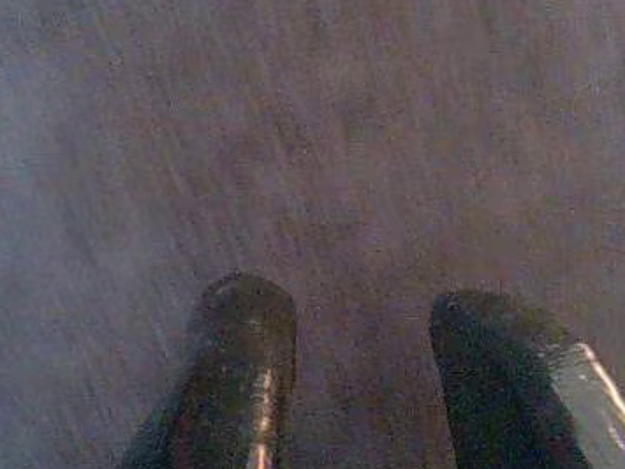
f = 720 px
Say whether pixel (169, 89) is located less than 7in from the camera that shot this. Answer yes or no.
Yes.
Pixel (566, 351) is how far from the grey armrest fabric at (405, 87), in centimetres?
6.7cm.
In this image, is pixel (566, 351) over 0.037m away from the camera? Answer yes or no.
Yes.
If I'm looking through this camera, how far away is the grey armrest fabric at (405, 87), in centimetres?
12.8cm.
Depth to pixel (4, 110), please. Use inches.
5.3in.
